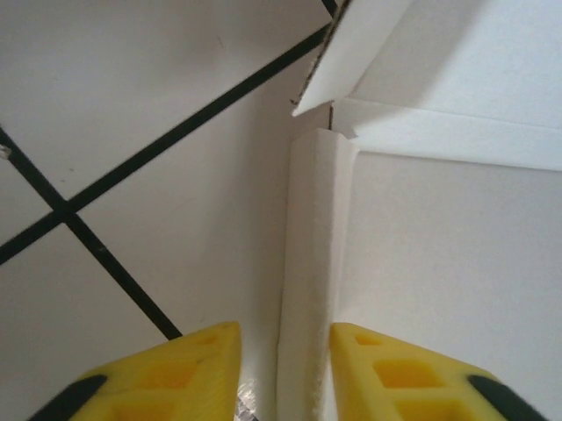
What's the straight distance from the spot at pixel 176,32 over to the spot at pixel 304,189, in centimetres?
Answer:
5.7 centimetres
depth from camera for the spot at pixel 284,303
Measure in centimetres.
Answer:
10.9 centimetres
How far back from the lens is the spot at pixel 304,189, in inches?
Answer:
4.0 inches
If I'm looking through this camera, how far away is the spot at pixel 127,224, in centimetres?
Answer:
9.7 centimetres
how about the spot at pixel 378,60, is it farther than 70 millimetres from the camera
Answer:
yes
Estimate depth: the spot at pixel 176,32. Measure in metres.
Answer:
0.098 metres
